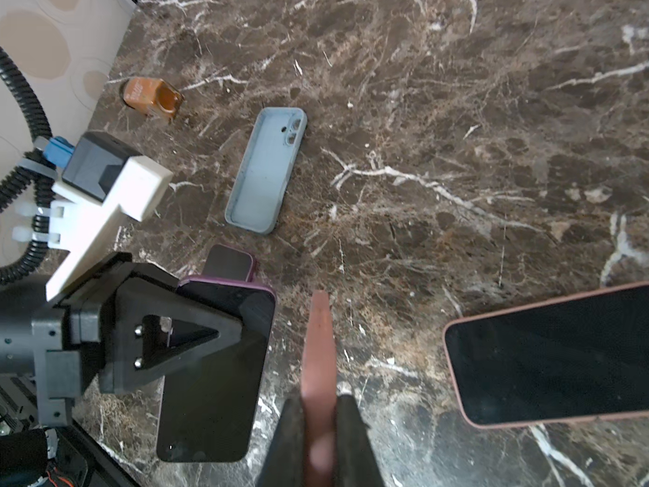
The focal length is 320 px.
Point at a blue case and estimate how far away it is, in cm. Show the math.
Pixel: (270, 155)
Endpoints: (246, 228), (284, 107)
Size in the image = √((284 − 246)² + (228 − 107)²) = 127 px
Physical size ≈ 15.3 cm
Distance from the camera = focal length × physical size ÷ size in the image = 320 × 15.3 ÷ 127 = 38.6 cm
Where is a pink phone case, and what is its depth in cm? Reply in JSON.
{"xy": [607, 290], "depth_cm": 22.1}
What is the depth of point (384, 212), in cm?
31.5
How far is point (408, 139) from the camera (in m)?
0.323
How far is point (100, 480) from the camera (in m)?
0.388
